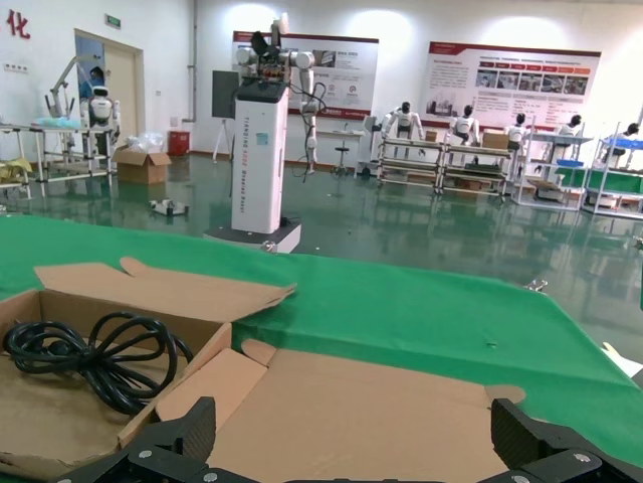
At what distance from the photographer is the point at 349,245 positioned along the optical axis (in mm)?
3567

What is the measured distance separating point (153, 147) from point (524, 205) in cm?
544.7

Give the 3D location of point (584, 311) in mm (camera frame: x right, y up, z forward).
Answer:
(1796, -465, 2686)

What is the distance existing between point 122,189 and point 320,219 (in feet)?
8.005

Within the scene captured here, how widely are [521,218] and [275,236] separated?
12.598ft

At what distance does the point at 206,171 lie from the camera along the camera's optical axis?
20.480ft

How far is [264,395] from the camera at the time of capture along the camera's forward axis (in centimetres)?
36.7

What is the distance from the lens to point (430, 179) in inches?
251.58

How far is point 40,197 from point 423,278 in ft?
14.957

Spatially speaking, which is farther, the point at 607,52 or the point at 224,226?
the point at 607,52

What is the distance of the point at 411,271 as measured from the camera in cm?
75.9

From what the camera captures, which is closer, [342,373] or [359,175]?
[342,373]

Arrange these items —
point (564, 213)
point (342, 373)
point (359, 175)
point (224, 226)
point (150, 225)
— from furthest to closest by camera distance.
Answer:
point (359, 175) > point (564, 213) > point (150, 225) > point (224, 226) > point (342, 373)

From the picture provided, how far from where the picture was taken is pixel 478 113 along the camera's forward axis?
620.0 cm

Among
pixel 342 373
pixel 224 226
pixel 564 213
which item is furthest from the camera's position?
pixel 564 213

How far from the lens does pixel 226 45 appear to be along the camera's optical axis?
6.620m

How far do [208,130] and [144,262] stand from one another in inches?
271.60

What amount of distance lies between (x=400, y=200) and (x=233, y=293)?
16.486 feet

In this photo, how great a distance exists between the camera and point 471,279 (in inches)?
29.06

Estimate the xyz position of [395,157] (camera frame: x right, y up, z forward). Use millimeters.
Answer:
(1169, 1409, 6429)

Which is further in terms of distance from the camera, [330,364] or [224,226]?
[224,226]

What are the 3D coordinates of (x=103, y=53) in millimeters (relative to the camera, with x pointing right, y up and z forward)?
(-3260, 2818, 5776)

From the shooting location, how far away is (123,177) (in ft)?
17.146
